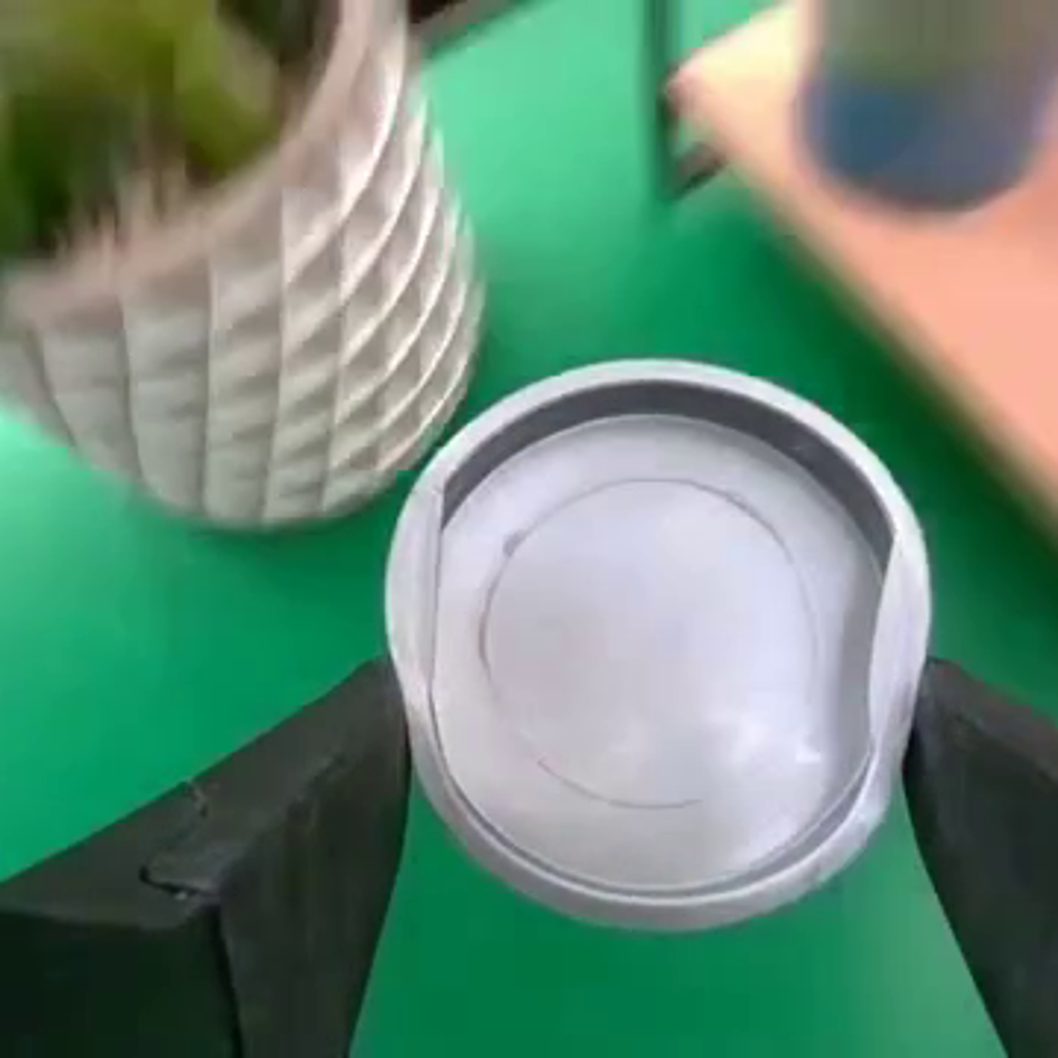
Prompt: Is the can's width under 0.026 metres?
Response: No

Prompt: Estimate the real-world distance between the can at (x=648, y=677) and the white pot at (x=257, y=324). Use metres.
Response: 0.139 metres

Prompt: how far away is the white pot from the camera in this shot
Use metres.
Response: 0.204 metres

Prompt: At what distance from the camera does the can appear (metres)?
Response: 0.105 metres

